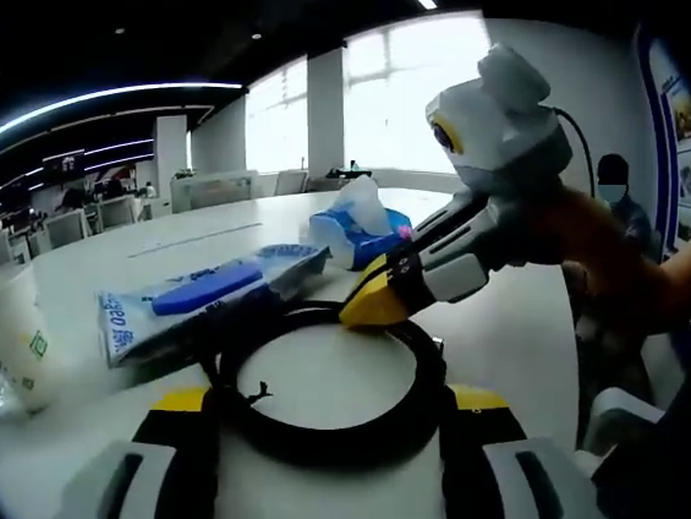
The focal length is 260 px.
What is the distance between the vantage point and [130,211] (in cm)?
217.4

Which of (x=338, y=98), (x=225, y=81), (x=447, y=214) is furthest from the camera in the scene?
(x=225, y=81)

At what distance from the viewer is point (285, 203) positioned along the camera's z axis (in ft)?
3.021

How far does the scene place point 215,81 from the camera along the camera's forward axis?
3.479 metres

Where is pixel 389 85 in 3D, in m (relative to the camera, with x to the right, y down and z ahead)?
(0.493, -1.894, 2.325)

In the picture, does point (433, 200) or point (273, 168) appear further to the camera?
point (273, 168)

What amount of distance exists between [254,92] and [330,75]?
6.654 feet

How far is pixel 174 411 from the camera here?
0.066 metres

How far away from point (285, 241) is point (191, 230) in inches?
11.79

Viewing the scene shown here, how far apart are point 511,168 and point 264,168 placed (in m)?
4.466

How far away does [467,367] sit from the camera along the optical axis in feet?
0.459

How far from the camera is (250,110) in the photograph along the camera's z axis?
4.057 metres

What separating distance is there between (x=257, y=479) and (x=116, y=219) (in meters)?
3.327

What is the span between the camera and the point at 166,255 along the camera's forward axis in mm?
360

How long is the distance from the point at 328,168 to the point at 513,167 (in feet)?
10.485

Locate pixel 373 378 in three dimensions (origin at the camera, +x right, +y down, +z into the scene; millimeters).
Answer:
(16, 67, 134)

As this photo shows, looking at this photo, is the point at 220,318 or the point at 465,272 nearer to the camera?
the point at 465,272

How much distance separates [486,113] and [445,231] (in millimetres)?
93

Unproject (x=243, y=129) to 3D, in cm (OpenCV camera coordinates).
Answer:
(-184.6, -243.1, 410.0)

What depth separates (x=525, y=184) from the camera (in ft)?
0.326

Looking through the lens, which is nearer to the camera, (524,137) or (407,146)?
(524,137)

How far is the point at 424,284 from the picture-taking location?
0.133 m

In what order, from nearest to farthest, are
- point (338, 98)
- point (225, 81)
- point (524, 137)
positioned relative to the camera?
point (524, 137) < point (338, 98) < point (225, 81)
